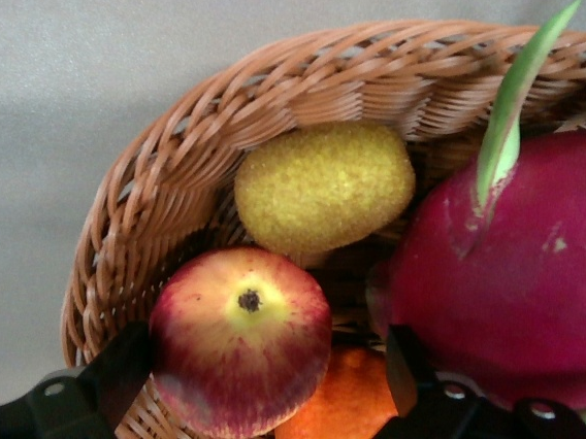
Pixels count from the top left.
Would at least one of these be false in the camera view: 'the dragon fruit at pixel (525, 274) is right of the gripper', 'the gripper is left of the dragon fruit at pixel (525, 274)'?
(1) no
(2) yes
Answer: (1)
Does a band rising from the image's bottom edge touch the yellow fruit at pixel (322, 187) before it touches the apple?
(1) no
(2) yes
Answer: (1)
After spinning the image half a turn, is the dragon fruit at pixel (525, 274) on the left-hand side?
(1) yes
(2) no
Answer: (1)
